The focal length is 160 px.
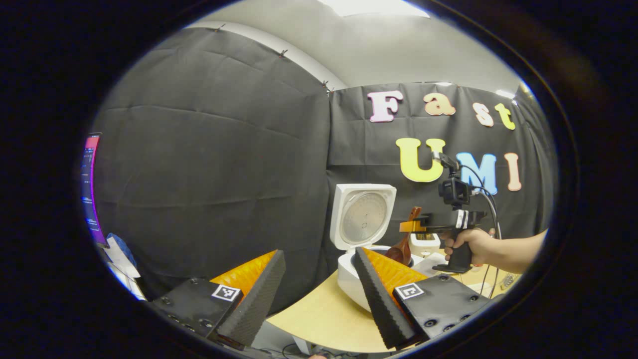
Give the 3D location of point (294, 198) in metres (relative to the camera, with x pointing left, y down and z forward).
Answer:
(0.153, 0.123, 0.963)

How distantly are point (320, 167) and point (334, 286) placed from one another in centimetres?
90.6

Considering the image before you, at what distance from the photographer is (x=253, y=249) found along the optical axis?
0.705 metres

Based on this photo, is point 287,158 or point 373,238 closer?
point 373,238

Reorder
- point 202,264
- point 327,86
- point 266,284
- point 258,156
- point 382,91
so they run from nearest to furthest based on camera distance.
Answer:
point 266,284 < point 202,264 < point 258,156 < point 382,91 < point 327,86

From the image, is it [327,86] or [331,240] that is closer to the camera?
[331,240]

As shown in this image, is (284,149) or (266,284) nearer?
(266,284)

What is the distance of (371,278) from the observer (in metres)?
0.090

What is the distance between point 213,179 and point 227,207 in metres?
0.156

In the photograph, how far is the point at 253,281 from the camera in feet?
0.277

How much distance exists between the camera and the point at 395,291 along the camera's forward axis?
6.5 cm

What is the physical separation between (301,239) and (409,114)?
128.2 centimetres

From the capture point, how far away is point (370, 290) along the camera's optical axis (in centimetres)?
8.4

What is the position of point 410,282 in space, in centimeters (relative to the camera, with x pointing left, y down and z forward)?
(-6.2, 7.9, 7.4)

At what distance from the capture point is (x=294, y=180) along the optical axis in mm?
970

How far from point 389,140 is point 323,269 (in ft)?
4.054

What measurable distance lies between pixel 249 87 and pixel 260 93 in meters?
0.081

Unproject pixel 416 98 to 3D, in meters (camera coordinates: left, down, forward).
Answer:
(-0.776, -0.747, 0.940)

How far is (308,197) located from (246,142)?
572 mm

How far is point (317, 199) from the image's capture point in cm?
113.8

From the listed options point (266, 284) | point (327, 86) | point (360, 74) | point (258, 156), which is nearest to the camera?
point (266, 284)

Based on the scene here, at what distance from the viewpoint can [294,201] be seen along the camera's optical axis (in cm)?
96.2

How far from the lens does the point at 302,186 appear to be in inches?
40.31
